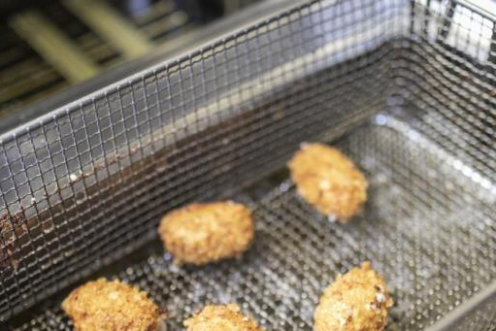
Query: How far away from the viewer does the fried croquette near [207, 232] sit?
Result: Along the camera's viewing axis, the fried croquette near [207, 232] is 72.5 centimetres out.
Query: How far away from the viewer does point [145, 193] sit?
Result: Along the camera's viewing axis, point [145, 193] is 72.9 centimetres out.
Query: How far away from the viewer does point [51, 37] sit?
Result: Along the camera's viewing axis, point [51, 37] is 91.8 centimetres out.
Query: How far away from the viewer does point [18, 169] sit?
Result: Along the camera's viewing axis, point [18, 169] is 67.5 centimetres out.
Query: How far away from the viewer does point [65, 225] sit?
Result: Along the camera's viewing axis, point [65, 225] is 70.3 centimetres out.
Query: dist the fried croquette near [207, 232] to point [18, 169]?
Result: The fried croquette near [207, 232] and point [18, 169] sit about 11.4 centimetres from each other.
